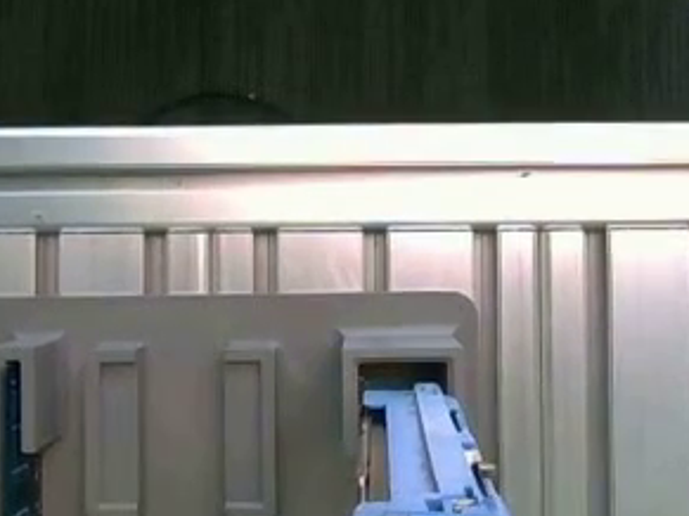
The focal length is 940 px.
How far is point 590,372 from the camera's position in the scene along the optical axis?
334 mm

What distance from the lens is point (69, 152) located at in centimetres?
33.3

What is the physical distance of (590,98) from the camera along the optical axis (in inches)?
42.40

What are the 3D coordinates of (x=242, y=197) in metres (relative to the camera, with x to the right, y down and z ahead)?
(-0.036, -0.022, 0.334)

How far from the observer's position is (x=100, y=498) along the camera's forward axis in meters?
0.33

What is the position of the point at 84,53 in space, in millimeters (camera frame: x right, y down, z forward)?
(-315, -248, 1124)

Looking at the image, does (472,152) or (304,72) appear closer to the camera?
(472,152)

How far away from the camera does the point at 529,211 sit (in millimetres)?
332

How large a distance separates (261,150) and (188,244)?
4.2 cm

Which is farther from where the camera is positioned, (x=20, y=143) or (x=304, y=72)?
(x=304, y=72)

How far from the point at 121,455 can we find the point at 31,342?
0.161 ft

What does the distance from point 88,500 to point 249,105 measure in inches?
32.57

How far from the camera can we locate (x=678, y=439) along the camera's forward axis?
13.13 inches

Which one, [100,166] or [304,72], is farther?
[304,72]

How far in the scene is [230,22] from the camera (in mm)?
1107

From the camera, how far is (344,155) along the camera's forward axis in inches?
13.08

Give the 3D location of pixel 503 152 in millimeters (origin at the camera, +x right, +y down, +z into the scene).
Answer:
(57, -38, 331)

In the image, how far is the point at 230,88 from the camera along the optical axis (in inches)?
43.68

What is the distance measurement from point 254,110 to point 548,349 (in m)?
0.82

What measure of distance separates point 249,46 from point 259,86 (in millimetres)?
50

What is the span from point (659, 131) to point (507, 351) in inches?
3.76
